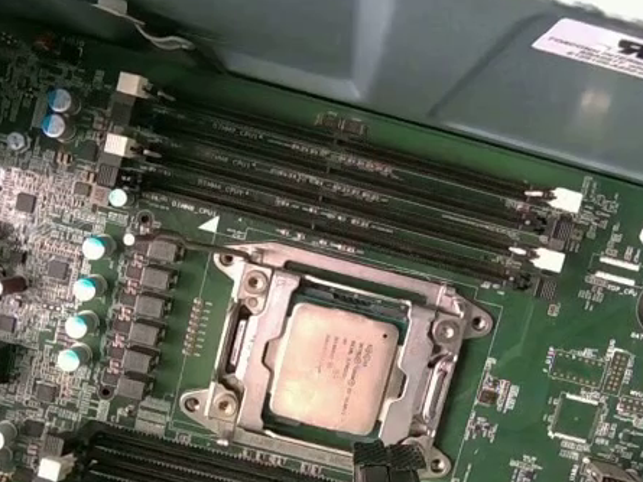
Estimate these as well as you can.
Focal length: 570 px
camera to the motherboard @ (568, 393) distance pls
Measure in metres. 0.21
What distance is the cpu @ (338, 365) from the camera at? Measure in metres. 0.20
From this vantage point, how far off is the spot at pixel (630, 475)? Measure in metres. 0.20
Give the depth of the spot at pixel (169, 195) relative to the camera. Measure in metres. 0.21
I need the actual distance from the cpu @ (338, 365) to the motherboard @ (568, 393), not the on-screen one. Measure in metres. 0.09
